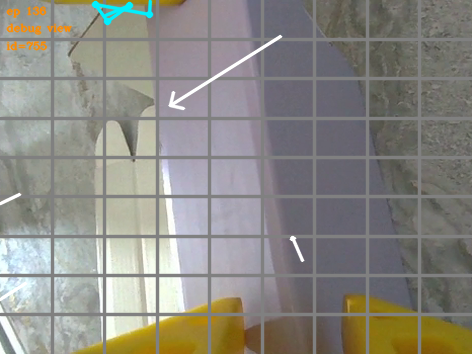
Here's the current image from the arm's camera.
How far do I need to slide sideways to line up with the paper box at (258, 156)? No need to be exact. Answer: 9 millimeters left
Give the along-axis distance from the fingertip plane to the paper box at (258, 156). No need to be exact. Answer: 21 millimeters
